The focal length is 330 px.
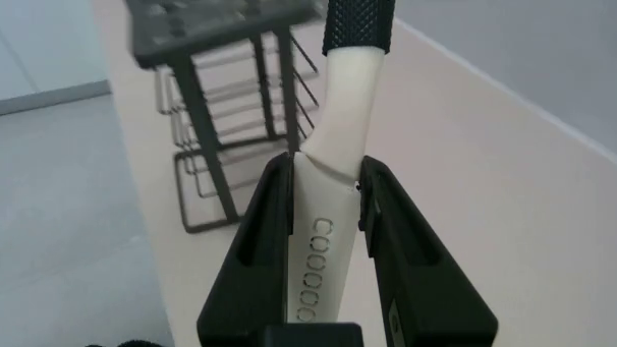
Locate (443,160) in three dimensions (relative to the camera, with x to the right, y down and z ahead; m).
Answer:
(0.161, -0.016, 0.398)

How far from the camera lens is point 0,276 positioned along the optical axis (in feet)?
3.501

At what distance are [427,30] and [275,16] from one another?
1.747 ft

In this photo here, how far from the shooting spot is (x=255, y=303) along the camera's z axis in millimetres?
68

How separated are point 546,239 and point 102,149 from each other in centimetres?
157.3

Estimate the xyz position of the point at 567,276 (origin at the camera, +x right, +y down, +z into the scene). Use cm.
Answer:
(24.0, 9.6, 30.8)

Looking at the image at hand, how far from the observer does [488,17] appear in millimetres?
558

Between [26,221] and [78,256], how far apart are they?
0.291 m

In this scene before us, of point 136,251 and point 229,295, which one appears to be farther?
point 136,251

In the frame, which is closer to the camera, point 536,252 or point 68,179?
point 536,252

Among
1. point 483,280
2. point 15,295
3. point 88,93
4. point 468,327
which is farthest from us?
point 88,93

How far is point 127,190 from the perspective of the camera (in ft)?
4.197

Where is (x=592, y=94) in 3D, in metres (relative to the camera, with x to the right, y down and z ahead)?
(0.391, -0.110, 0.459)

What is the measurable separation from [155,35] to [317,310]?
0.185 metres

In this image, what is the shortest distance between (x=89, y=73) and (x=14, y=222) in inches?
28.62

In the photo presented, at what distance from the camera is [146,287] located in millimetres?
1035

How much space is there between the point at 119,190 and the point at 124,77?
94.0cm

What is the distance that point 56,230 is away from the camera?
116.9cm

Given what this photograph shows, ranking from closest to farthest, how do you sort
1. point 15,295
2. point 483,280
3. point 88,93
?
point 483,280
point 15,295
point 88,93

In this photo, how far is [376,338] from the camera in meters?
0.270

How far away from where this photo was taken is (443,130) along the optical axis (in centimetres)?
43.2

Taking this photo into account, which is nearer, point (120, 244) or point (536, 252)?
point (536, 252)

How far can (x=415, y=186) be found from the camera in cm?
37.1
